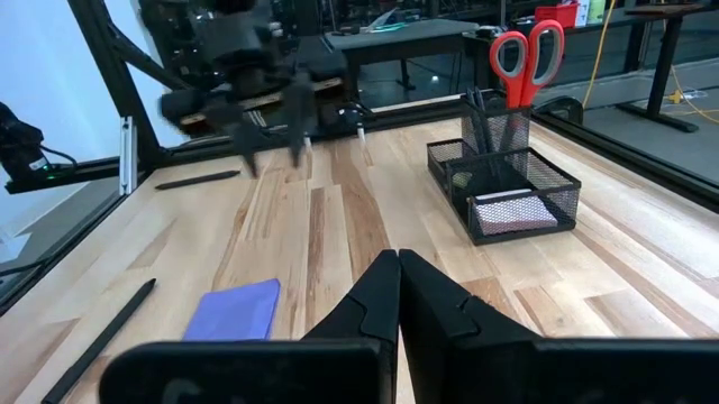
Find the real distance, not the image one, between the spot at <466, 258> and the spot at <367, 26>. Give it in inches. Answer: 41.8 inches
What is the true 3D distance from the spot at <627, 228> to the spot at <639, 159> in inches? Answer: 5.7 inches
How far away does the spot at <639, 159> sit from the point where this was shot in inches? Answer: 17.6 inches
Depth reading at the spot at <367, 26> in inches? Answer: 47.0 inches
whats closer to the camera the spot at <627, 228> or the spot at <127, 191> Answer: the spot at <627, 228>
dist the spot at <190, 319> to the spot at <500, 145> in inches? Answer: 14.8 inches
